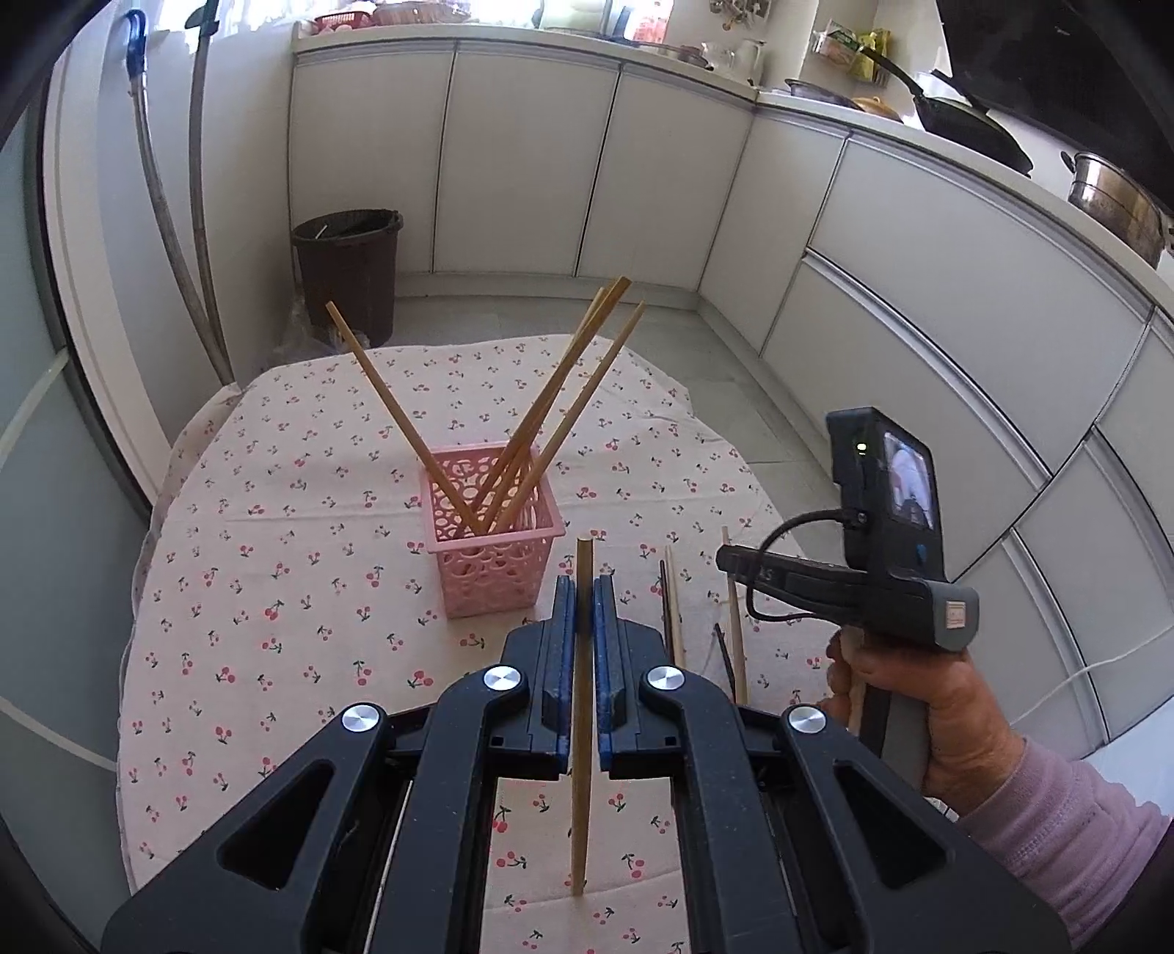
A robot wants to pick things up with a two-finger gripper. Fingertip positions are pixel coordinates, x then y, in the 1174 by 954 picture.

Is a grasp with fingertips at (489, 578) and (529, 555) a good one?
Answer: No

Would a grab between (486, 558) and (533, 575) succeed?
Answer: No

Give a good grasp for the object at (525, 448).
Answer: [[513, 421], [628, 406]]

